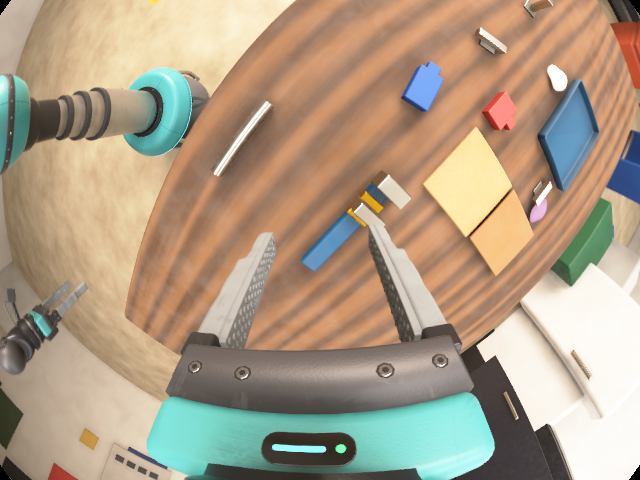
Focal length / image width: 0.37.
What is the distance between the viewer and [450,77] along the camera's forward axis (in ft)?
0.731

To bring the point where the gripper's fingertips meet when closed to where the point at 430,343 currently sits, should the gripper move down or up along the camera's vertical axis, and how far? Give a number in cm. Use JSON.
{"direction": "down", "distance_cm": 2.9}

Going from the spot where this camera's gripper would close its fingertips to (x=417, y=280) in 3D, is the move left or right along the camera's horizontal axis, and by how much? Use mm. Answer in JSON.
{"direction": "right", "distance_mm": 43}

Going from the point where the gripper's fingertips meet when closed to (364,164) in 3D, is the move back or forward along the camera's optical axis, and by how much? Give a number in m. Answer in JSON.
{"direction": "forward", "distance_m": 0.113}

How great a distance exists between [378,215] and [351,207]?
0.109 feet

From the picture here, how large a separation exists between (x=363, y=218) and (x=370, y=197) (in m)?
0.036

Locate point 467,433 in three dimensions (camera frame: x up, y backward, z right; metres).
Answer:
(-0.040, -0.030, 0.031)

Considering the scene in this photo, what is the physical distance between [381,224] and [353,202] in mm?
42

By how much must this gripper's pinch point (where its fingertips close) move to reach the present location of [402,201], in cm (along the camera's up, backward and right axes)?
(4.2, -8.0, 9.0)

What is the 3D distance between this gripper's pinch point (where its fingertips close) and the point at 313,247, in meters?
0.150

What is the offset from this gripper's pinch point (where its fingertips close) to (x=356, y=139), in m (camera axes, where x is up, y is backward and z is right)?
(0.122, -0.099, 0.043)

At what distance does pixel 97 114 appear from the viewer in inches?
13.97

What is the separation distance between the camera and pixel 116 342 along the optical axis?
6.232 feet

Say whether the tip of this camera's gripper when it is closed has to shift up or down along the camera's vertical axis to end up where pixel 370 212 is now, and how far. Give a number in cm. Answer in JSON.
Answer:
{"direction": "up", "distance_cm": 3.0}

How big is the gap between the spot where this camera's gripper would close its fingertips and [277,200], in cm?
15.5

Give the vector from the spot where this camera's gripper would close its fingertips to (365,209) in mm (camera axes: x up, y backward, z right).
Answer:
(33, -85, 49)

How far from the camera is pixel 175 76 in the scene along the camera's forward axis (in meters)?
0.586

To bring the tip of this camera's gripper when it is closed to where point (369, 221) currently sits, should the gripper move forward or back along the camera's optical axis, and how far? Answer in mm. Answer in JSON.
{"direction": "forward", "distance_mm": 91}

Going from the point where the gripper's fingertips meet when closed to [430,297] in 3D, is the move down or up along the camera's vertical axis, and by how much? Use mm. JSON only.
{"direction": "down", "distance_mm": 24}

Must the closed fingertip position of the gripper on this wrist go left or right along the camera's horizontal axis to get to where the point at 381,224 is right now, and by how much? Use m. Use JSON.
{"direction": "right", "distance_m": 0.069}
